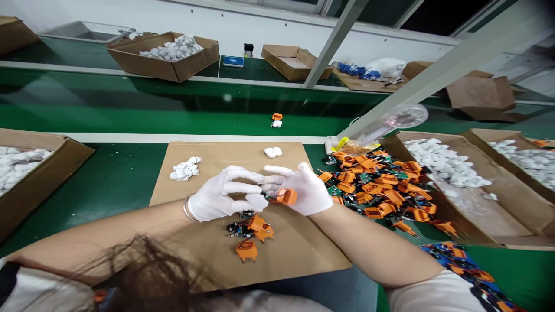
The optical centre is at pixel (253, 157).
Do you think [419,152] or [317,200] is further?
[419,152]

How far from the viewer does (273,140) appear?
41.9 cm

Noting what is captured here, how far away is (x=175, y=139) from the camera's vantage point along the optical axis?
0.380 meters

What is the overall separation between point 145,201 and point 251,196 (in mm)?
236

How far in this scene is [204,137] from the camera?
0.394 metres

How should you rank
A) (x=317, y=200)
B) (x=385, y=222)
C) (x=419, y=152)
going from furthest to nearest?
1. (x=419, y=152)
2. (x=385, y=222)
3. (x=317, y=200)

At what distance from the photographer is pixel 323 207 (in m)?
0.234

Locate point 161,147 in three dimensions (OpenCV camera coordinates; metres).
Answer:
(-0.247, -0.034, 0.369)

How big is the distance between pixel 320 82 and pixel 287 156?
674mm

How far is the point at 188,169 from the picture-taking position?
317mm

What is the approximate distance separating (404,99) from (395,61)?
92.3 centimetres

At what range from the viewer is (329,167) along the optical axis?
0.395 metres

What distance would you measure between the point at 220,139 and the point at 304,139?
26.1 centimetres

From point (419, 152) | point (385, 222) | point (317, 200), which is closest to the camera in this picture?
point (317, 200)

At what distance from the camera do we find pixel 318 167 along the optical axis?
1.265 feet

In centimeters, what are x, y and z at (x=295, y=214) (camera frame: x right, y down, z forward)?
(9.2, 16.8, 30.2)

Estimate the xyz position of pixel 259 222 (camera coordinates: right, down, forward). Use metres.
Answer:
(0.011, 0.157, 0.249)

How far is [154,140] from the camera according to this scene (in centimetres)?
37.3

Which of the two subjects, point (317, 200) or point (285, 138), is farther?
point (285, 138)

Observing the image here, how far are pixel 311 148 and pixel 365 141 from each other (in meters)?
0.132

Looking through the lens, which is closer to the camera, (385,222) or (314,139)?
(385,222)

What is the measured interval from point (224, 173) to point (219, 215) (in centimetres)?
8.6

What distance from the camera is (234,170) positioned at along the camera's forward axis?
22.7cm
